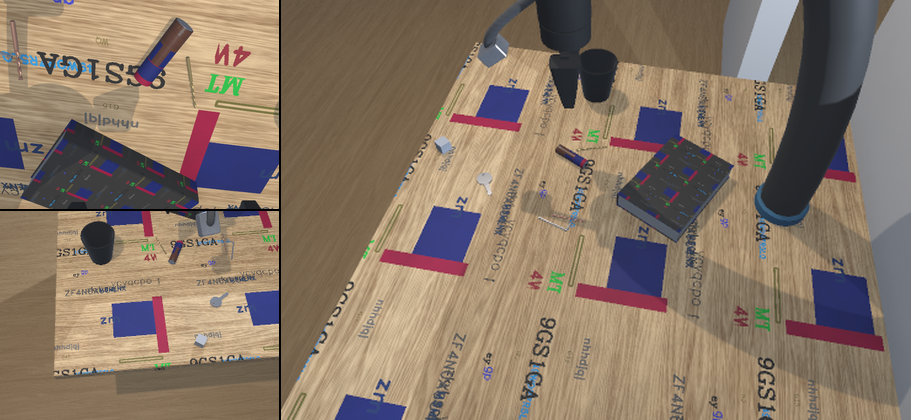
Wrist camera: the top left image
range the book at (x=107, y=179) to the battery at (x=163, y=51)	0.164 metres
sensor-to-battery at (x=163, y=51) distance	0.221 metres
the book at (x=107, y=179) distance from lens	0.305 metres
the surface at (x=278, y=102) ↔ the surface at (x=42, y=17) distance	0.240 metres
